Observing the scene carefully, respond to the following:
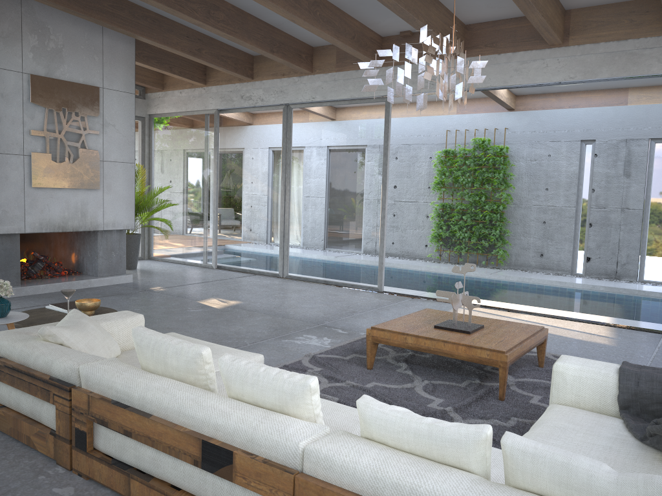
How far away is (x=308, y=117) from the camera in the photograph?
8752mm

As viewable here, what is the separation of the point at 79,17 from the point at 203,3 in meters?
1.85

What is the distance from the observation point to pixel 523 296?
862cm

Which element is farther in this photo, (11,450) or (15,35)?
(15,35)

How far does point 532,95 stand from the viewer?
10.9 metres

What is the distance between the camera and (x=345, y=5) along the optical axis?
6.79 m

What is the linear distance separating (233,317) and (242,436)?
13.7ft

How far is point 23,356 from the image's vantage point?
3.01m

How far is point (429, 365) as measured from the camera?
466cm

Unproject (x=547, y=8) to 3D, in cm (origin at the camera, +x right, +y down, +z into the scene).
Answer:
(220, -245, 584)

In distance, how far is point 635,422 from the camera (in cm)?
279

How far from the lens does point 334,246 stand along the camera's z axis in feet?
28.3

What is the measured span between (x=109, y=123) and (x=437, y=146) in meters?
6.73

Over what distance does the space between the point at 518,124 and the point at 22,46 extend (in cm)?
839

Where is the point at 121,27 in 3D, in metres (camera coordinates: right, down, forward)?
(-2.61, -2.75, 7.14)

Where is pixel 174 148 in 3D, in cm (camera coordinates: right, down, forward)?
(-285, -182, 1042)

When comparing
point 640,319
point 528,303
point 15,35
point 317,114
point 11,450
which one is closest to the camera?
point 11,450

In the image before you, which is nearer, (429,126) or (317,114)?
(317,114)

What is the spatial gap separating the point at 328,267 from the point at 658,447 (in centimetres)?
641

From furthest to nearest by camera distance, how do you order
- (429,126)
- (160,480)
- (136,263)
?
(429,126) > (136,263) > (160,480)

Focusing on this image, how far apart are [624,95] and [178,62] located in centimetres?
764

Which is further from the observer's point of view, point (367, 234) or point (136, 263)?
point (136, 263)

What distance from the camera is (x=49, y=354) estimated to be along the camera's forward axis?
2.92 meters
